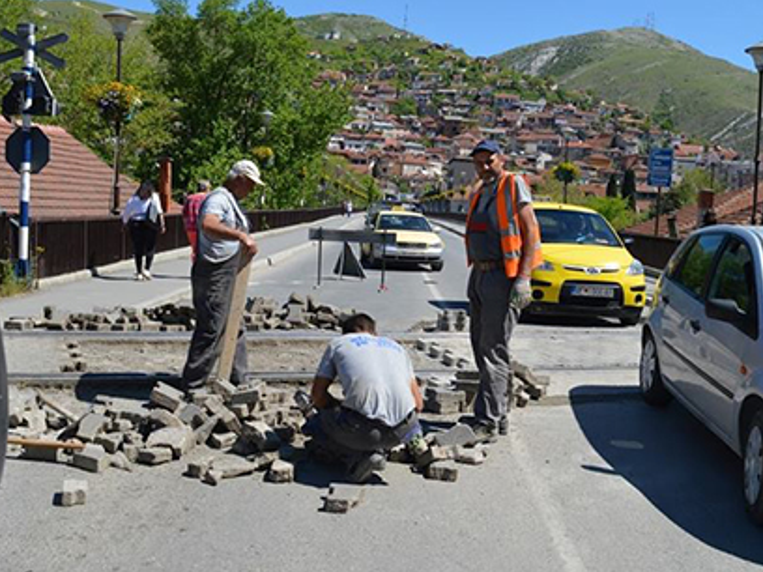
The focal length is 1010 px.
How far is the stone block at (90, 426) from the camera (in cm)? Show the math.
Endpoints: (77, 437), (105, 415)
Physical span ≈ 23.4 cm
Span in pixels = √((105 - 77)² + (437 - 415)²) = 36 px
Depth = focal length × physical span / span in pixels = 1010 × 23.4 / 36 = 656.5 cm
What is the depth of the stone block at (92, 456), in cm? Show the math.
Endpoints: (71, 460), (109, 460)
Physical span ≈ 22.9 cm
Span in pixels = 109 - 71 = 38 px
Depth = focal length × physical span / span in pixels = 1010 × 22.9 / 38 = 608.7 cm
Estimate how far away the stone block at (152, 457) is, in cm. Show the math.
Endpoints: (136, 457), (174, 455)
Physical span ≈ 23.3 cm
Span in pixels = √((174 - 136)² + (457 - 455)²) = 38 px
Depth = focal length × physical span / span in pixels = 1010 × 23.3 / 38 = 619.3 cm
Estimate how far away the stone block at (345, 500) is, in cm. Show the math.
Endpoints: (321, 498), (363, 498)
Physical span ≈ 22.8 cm
Span in pixels = 363 - 321 = 42 px
Depth = focal length × physical span / span in pixels = 1010 × 22.8 / 42 = 548.3 cm
